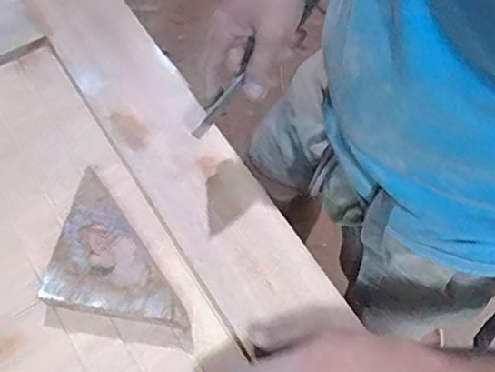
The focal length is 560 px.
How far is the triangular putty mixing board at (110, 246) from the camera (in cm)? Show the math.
Edge pixels: (45, 268), (189, 326)
Physical size ≈ 14.5 cm
Size in the image = √((189 - 45)² + (326 - 268)²) = 155 px
Distance = focal length · physical size / size in the image = 560 · 14.5 / 155 = 52.4 cm
